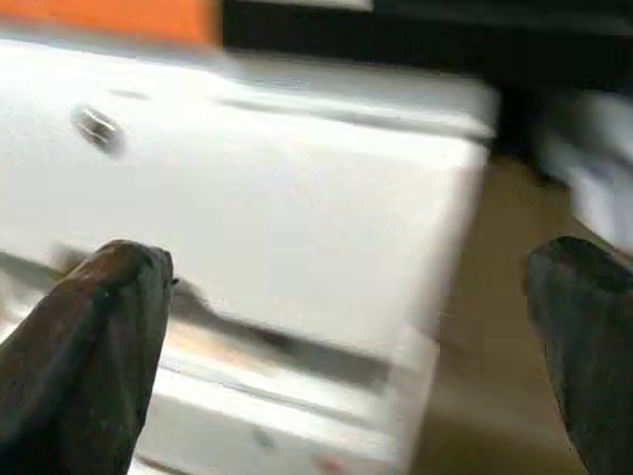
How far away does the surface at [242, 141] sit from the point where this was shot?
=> Looks like 0.301 metres.
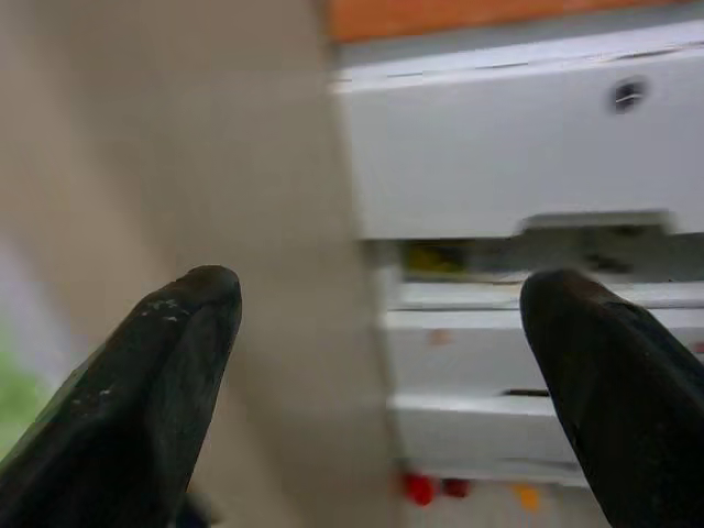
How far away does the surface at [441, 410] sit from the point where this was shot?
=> Looks like 0.609 metres.
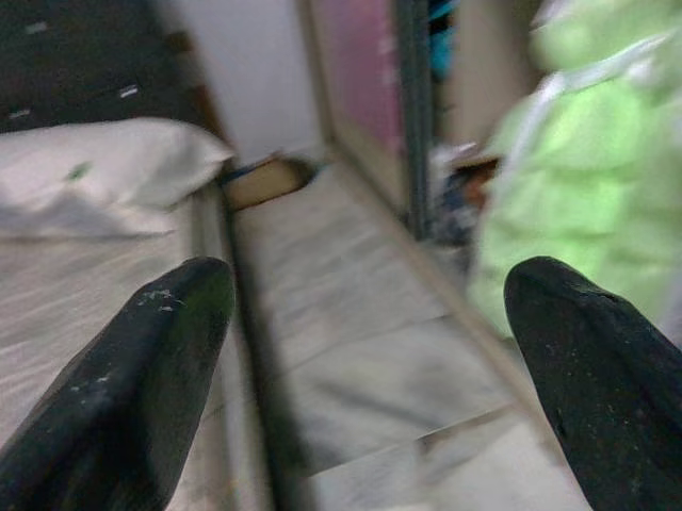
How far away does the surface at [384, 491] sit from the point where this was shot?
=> Looks like 0.789 metres.
